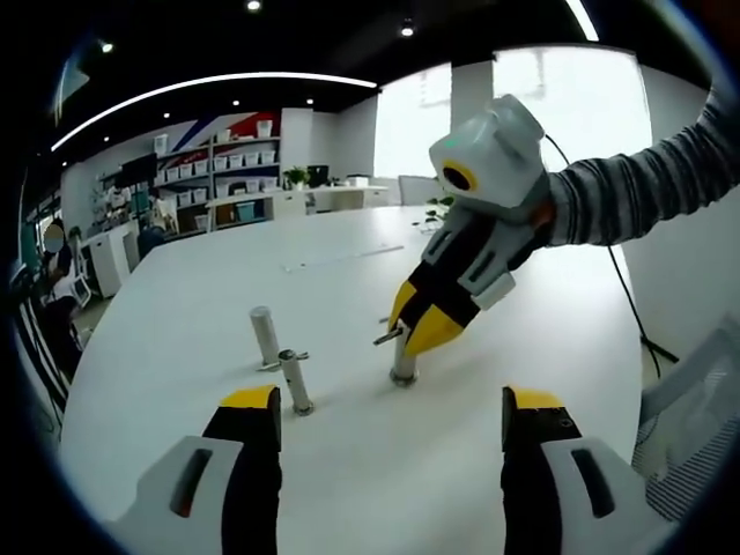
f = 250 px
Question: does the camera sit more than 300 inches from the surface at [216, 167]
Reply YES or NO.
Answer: NO

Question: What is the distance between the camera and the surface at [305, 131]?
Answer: 172.4 inches.

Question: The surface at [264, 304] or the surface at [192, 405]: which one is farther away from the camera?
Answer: the surface at [264, 304]

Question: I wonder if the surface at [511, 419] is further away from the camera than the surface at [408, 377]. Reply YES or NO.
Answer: NO

